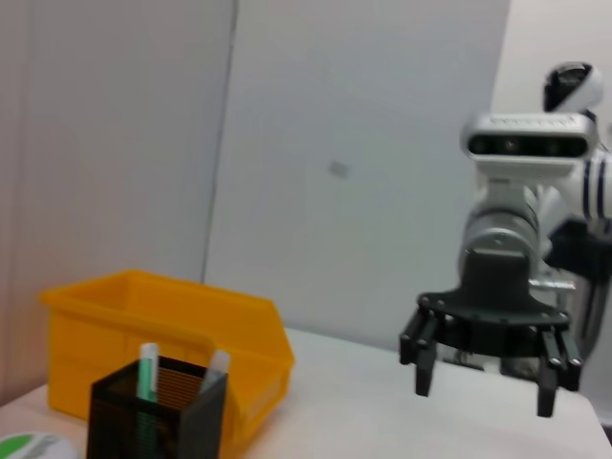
depth of point x=314, y=223 - 91 cm.
point x=21, y=286 depth (from camera) - 58 cm.
point x=323, y=218 farther than point x=411, y=395 by - 18 cm.
farther of point x=557, y=221 and point x=382, y=326 - Point x=557, y=221.
point x=51, y=247 depth estimate - 61 cm.
